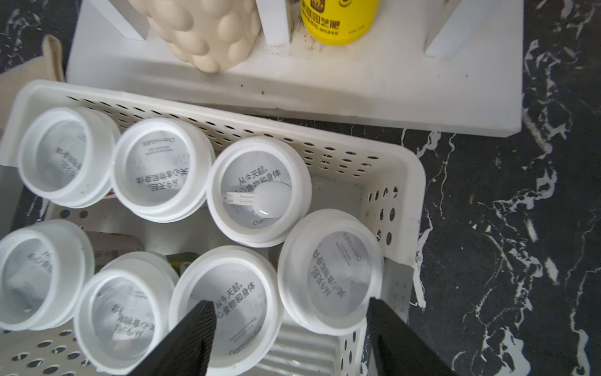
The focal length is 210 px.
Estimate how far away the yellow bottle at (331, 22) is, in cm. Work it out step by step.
True size ~ 6.2 cm
Opposite edges: (303, 22), (372, 22)
Size in the image = 372 - 303 = 69 px
Distance from the camera = focal length * true size / size in the image = 210 * 6.2 / 69 = 18.9 cm
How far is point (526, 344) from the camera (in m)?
0.18
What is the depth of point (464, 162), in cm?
20.4
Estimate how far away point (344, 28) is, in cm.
18.3
